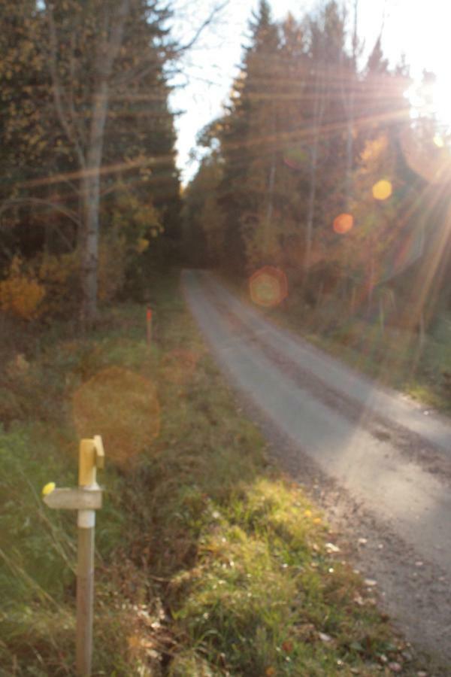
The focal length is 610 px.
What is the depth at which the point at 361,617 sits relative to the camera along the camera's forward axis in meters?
4.62

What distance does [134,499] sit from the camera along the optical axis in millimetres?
6375

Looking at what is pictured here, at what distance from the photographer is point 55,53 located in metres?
14.6

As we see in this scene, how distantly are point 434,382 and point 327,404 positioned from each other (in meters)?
3.78

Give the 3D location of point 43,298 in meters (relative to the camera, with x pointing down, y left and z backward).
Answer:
(-1.20, 5.44, -18.31)

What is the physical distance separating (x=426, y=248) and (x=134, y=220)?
39.0ft

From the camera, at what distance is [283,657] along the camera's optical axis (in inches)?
156

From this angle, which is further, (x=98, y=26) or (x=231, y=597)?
(x=98, y=26)

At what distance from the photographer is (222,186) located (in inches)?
1799

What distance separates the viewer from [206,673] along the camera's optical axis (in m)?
3.72

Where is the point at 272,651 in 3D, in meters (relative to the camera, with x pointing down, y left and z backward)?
(2.02, -0.30, -3.96)

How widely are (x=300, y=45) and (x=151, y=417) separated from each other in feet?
81.7

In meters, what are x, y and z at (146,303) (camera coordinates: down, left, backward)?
(-1.51, 3.39, -26.53)

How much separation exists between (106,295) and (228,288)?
799 inches

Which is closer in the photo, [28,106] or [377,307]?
[28,106]

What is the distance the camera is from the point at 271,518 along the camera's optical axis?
6.05 meters

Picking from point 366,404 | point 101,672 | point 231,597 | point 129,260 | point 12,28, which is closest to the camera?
point 101,672

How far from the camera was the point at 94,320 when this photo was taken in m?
16.3

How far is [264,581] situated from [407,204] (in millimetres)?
19955

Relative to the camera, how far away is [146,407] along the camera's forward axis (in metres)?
9.23

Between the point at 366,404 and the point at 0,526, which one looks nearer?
the point at 0,526

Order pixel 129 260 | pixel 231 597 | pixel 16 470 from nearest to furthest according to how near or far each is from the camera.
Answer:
pixel 231 597 → pixel 16 470 → pixel 129 260

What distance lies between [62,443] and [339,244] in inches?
715
